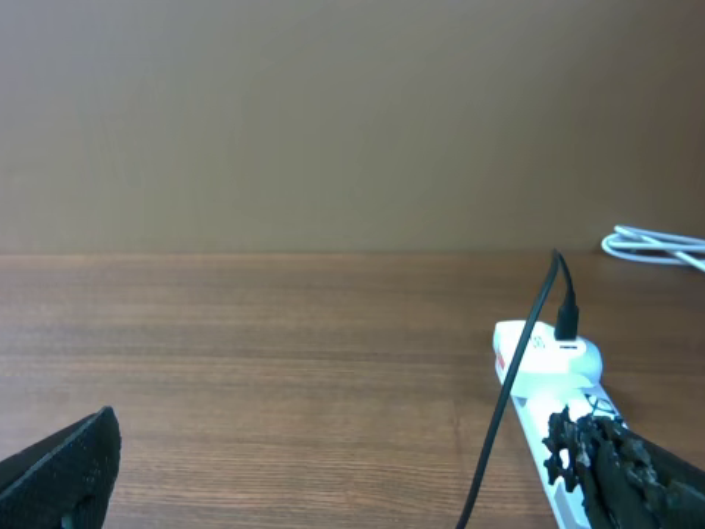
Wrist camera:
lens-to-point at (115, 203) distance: 62 cm
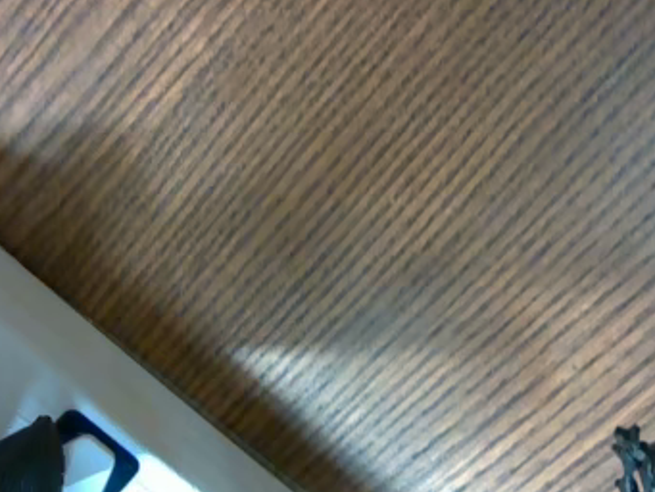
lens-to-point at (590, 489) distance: 12 cm
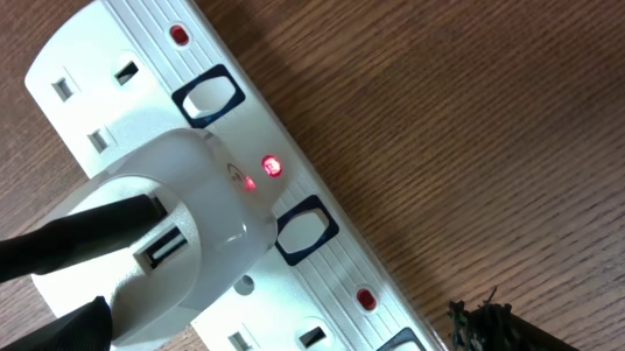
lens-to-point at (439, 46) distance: 14 cm
